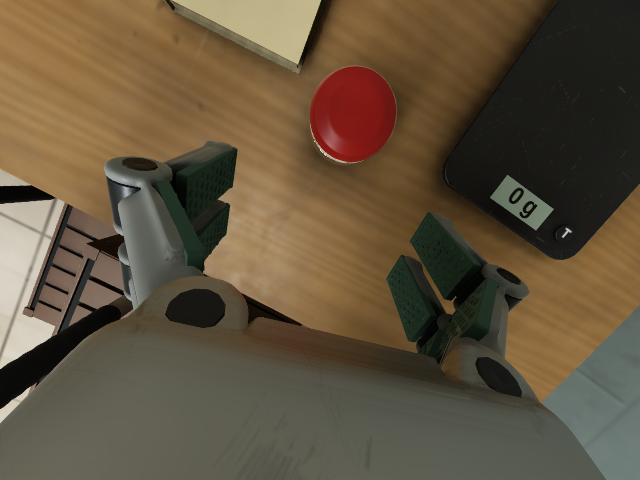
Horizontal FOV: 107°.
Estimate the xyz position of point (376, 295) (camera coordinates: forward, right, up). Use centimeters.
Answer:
(26.2, 6.2, -6.1)

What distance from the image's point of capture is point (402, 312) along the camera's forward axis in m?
0.125

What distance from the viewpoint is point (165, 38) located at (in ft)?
0.647

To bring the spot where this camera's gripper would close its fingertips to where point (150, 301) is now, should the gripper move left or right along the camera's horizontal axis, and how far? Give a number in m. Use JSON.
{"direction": "left", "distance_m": 0.027}

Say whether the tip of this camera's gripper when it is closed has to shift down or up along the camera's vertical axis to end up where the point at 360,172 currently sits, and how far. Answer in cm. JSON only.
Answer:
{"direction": "up", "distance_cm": 5.8}

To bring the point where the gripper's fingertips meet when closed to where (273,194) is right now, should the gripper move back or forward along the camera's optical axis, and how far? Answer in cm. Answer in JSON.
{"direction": "forward", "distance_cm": 10.2}

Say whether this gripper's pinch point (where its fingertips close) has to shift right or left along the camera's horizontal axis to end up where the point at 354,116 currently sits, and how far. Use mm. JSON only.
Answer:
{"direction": "right", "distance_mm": 22}

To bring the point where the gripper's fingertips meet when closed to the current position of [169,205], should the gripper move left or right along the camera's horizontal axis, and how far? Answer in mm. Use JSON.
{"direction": "left", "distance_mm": 39}

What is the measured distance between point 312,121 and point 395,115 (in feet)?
0.188

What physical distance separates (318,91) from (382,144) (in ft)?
0.184

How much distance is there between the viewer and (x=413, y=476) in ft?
0.088

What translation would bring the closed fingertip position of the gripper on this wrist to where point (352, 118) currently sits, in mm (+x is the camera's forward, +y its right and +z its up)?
(31, 20, 75)

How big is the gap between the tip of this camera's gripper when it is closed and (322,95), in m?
0.094

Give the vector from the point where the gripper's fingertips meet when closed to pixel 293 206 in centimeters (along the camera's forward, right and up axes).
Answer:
(10.6, -2.8, 2.6)

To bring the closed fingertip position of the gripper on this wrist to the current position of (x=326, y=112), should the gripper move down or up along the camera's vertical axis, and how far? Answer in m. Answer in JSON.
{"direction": "up", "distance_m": 0.078}

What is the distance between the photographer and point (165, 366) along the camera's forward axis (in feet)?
0.092

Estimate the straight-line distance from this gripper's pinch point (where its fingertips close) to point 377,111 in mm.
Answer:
92

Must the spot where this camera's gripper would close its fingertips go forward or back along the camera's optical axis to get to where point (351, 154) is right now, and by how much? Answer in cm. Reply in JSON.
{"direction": "forward", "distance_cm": 4.0}

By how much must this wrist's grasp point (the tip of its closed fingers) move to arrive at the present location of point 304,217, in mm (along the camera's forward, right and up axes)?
(109, -17, 16)

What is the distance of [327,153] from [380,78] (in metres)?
0.058
